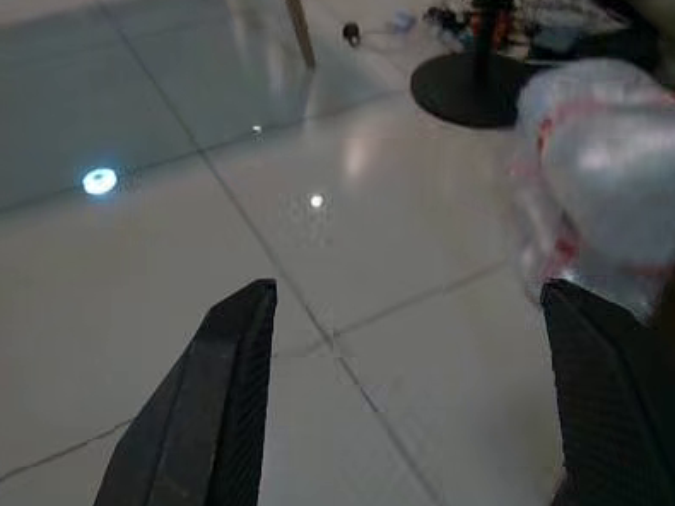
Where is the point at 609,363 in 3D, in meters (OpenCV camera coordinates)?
(0.034, 0.014, 0.087)

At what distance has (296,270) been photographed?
47.25 inches

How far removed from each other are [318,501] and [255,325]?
891mm

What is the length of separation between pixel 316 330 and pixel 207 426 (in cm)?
103.7

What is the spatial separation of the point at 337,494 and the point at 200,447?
909mm

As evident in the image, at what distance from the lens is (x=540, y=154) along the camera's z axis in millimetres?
1100

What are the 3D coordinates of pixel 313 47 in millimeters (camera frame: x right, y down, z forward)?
(-61, -529, 1751)

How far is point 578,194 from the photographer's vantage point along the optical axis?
99.4 centimetres

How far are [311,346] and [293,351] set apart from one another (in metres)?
0.03

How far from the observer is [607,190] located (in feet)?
3.13

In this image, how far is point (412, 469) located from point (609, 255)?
1.356ft

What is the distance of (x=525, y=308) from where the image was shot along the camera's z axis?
1153mm

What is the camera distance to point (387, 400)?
102.7cm

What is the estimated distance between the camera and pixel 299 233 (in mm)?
1265

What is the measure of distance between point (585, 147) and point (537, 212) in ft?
0.57

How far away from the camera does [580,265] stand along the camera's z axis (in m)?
1.08

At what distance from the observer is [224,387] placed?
8.3cm

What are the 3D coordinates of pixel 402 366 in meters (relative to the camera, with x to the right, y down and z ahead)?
(0.099, 0.172, 1.069)
